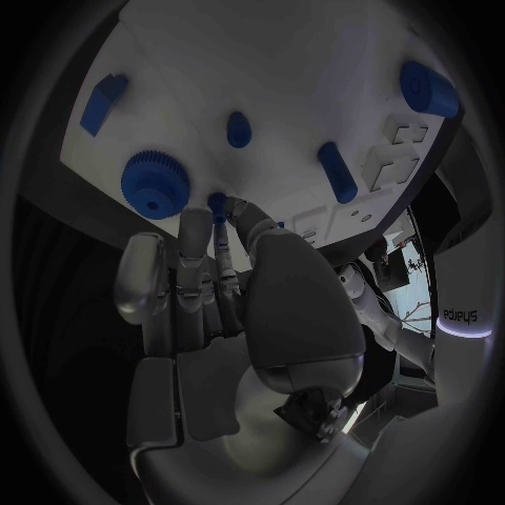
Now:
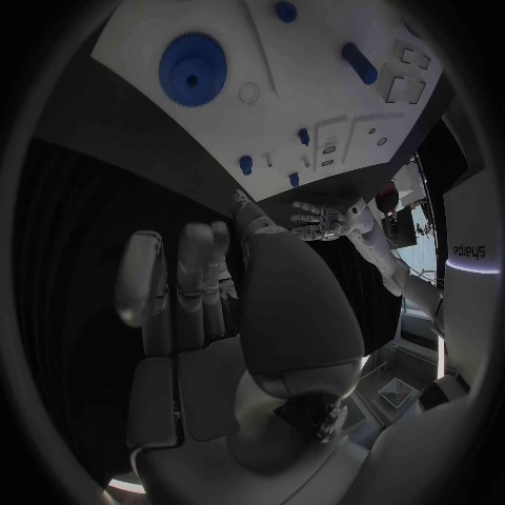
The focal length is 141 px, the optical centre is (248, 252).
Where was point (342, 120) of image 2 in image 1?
[321, 210]
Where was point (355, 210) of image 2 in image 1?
[343, 279]
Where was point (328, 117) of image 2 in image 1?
[306, 209]
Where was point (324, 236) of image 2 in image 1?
hidden
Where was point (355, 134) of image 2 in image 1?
[336, 219]
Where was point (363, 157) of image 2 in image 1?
[347, 232]
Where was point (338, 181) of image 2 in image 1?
[322, 251]
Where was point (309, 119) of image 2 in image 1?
[285, 214]
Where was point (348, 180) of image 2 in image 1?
[333, 248]
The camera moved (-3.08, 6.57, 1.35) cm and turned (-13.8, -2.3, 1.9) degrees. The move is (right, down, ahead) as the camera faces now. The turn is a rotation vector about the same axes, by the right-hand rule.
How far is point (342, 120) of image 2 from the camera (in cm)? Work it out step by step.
Same point in image 1: (321, 210)
Lens distortion: too large to triangulate
Estimated depth: about 14.9 cm
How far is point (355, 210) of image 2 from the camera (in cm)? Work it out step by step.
Same point in image 1: (343, 279)
Lens distortion: too large to triangulate
Estimated depth: about 36.6 cm
